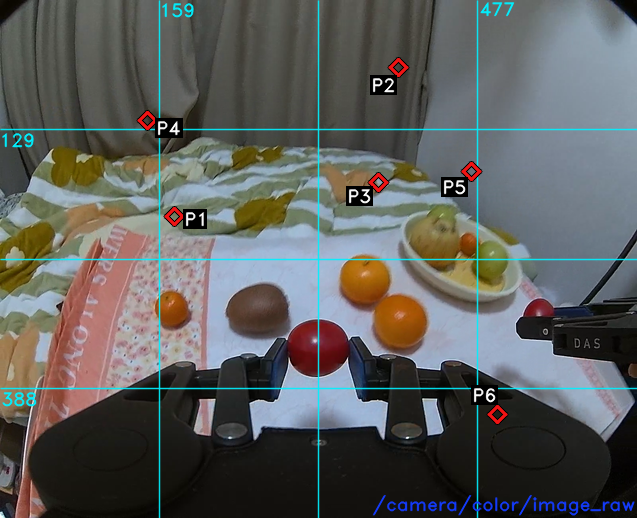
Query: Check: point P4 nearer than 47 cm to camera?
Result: no
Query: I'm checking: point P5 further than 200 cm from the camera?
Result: no
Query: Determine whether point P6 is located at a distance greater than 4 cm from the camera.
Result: yes
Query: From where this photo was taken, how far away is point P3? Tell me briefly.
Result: Depth: 103 cm.
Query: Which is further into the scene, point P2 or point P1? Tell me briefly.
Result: Point P2, it's more distant.
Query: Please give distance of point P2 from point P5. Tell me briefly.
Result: Around 68 cm.
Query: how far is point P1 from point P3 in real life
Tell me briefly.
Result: The distance is about 70 cm.
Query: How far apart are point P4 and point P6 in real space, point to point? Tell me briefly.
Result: It's about 148 cm.
